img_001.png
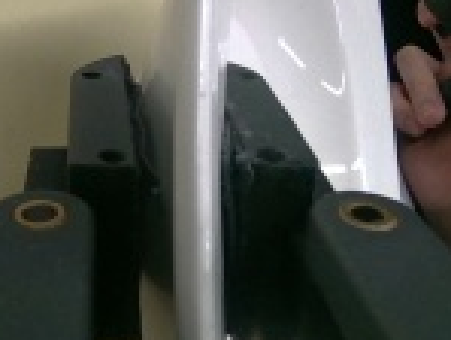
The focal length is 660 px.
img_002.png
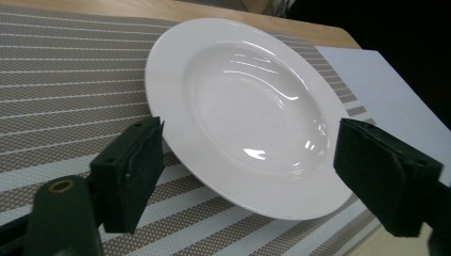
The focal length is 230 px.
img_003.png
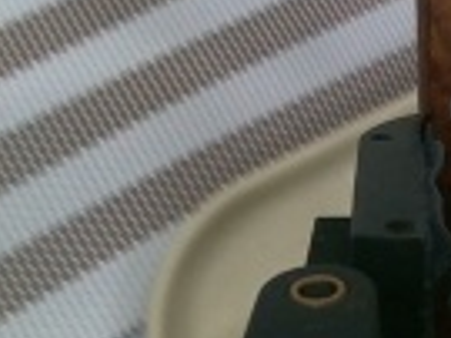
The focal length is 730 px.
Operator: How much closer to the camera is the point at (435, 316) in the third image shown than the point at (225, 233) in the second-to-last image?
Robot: 6.6cm
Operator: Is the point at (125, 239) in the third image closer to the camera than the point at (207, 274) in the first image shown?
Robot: no
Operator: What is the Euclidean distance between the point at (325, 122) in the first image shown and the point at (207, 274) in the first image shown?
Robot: about 14.1cm
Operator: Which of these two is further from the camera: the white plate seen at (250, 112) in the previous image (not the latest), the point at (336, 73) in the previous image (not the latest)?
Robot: the point at (336, 73) in the previous image (not the latest)
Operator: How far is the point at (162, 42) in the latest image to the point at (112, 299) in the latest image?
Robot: about 5.7cm
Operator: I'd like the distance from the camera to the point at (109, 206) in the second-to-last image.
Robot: about 6.1cm
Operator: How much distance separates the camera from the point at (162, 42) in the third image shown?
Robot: about 17.0cm
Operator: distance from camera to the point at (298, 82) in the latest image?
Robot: about 16.8cm
